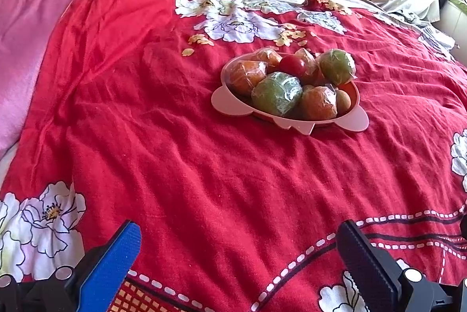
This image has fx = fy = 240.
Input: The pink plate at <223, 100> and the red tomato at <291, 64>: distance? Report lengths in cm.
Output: 8.5 centimeters
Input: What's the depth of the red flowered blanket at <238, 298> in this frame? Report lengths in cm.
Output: 12.9 centimeters
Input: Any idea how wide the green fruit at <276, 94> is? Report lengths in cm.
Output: 4.4 centimeters
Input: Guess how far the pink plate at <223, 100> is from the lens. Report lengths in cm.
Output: 22.7 centimeters
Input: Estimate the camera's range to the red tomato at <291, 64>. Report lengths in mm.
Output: 242 millimeters
